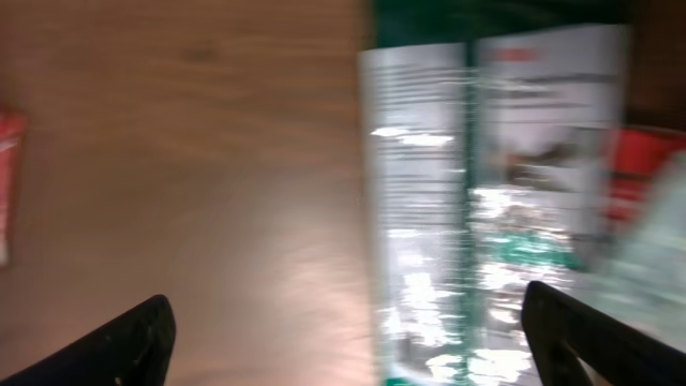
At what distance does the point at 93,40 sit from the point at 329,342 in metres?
0.300

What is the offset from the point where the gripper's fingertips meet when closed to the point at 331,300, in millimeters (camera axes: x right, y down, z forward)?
(-6, 51, 179)

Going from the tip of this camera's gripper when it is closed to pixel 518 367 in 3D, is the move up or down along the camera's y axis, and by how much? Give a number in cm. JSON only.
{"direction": "down", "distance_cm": 8.5}

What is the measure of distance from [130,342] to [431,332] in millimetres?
218

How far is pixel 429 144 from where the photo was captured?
0.734 ft

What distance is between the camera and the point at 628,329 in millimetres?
67

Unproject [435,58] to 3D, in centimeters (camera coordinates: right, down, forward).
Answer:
(6.0, -8.3, 21.5)

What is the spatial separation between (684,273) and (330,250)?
201mm

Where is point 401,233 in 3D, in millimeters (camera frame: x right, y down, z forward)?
(43, 29, 241)

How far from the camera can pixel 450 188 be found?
22.3 centimetres

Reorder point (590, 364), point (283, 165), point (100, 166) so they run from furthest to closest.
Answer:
point (100, 166)
point (283, 165)
point (590, 364)

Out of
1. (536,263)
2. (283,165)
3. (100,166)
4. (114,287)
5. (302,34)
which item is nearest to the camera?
(536,263)

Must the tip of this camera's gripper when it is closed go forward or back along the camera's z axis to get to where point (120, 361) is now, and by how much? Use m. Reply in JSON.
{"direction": "back", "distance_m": 0.021}

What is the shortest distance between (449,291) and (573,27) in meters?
0.177

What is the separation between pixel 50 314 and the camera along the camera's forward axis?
336 mm

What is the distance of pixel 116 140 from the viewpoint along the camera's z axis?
279 millimetres

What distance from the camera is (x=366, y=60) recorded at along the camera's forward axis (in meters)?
0.229

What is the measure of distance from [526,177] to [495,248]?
48 millimetres

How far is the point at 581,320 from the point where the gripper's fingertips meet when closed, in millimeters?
56

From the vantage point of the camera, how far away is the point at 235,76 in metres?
0.249

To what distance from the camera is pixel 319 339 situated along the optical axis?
28.4 cm

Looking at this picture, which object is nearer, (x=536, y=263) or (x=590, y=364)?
(x=590, y=364)

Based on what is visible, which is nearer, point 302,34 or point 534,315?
point 534,315

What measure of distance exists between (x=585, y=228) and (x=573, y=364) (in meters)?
0.143

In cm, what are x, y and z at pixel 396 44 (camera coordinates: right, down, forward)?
(3.6, -9.4, 22.1)

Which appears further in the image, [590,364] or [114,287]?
[114,287]

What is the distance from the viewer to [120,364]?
0.074m
